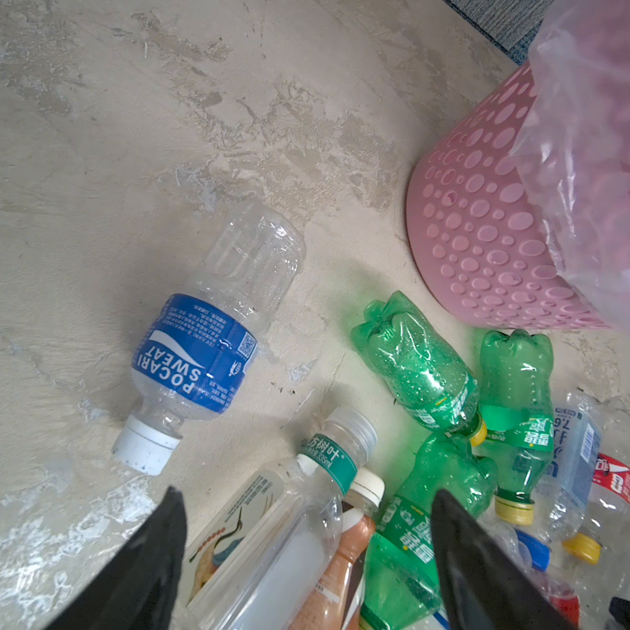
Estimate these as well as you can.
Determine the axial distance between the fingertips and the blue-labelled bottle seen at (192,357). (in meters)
0.097 meters

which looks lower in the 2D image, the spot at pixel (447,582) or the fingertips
the spot at pixel (447,582)

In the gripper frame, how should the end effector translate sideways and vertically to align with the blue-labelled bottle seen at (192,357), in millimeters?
60 millimeters left, 21 millimeters down

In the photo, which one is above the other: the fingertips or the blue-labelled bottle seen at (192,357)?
the blue-labelled bottle seen at (192,357)

